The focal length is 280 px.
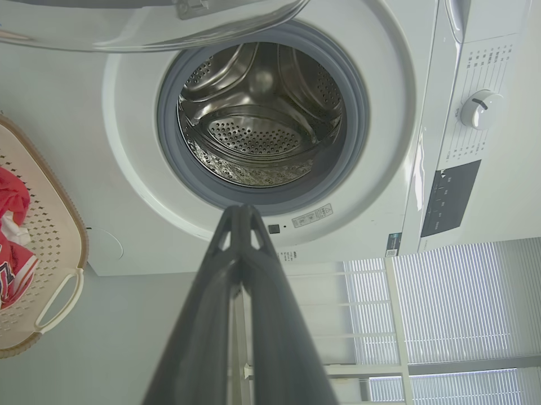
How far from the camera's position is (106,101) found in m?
0.41

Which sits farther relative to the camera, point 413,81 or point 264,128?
point 264,128

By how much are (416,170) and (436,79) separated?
0.486 feet

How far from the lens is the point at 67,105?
0.41 m

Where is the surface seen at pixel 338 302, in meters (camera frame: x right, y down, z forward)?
(0.455, 0.677, 1.913)

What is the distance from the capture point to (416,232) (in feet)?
1.87

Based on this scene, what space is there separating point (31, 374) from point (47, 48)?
58.6 cm

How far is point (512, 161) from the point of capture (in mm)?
501

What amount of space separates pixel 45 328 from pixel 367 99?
22.91 inches

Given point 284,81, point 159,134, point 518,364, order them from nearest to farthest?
1. point 159,134
2. point 284,81
3. point 518,364

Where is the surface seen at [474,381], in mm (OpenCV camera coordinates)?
(1146, 1009, 1591)

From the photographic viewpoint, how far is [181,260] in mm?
614

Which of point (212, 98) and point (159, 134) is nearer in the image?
point (159, 134)

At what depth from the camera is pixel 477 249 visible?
5.312 feet

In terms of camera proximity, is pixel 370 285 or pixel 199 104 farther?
pixel 370 285

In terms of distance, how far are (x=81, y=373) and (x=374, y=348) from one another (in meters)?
1.67

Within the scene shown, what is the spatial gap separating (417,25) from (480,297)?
6.006 feet

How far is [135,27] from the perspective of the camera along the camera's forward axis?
357 millimetres

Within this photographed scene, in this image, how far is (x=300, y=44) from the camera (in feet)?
1.25

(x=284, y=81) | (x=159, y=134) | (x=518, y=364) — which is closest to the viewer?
(x=159, y=134)

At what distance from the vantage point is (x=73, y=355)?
1.954ft

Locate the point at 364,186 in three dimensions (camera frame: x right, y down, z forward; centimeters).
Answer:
(16.9, -2.9, 51.3)

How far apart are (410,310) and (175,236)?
1677 mm
